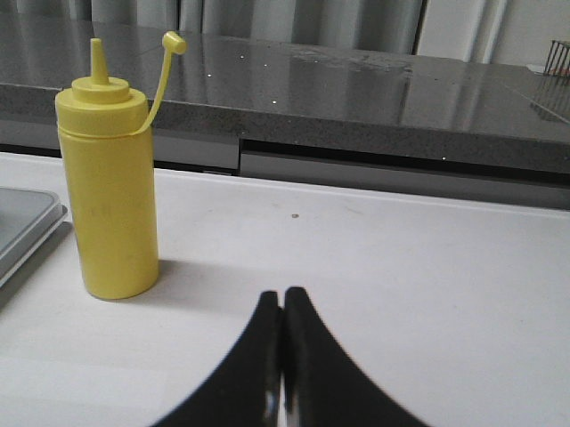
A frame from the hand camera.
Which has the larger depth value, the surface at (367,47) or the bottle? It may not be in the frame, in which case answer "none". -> the surface at (367,47)
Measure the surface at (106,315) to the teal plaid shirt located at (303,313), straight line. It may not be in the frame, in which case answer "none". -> none
